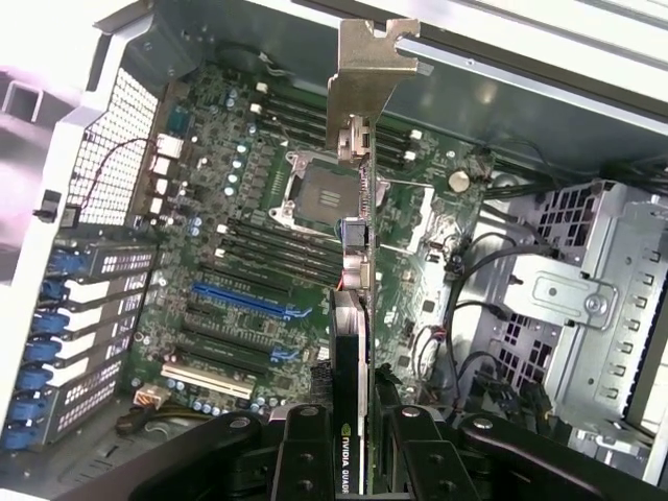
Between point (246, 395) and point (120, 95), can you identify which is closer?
point (120, 95)

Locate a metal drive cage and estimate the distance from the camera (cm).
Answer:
[583, 302], 31.7 cm

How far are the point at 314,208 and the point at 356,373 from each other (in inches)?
10.61

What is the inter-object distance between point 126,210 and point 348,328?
0.943 ft

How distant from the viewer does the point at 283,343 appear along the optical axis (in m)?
0.39

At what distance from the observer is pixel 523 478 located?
9.0 centimetres

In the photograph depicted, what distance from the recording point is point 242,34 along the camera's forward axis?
1.004 ft

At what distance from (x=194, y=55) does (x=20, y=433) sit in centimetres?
30.0

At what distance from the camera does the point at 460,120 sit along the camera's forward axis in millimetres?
351

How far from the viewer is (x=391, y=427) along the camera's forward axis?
10.3 cm

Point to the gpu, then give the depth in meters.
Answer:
[355,313], 0.135 meters

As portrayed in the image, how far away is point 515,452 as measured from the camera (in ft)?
0.30

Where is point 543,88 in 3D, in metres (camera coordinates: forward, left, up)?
(0.246, -0.127, 0.101)

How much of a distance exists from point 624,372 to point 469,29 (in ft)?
1.11

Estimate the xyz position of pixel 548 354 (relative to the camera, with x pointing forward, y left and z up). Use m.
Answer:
(0.327, -0.173, -0.080)

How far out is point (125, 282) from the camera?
0.34 m

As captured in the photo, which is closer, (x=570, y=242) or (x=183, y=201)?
(x=570, y=242)

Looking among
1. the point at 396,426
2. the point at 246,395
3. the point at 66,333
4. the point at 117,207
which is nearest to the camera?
the point at 396,426

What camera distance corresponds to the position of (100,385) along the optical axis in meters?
0.35

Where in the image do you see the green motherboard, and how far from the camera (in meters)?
(240, 240), 0.386 meters
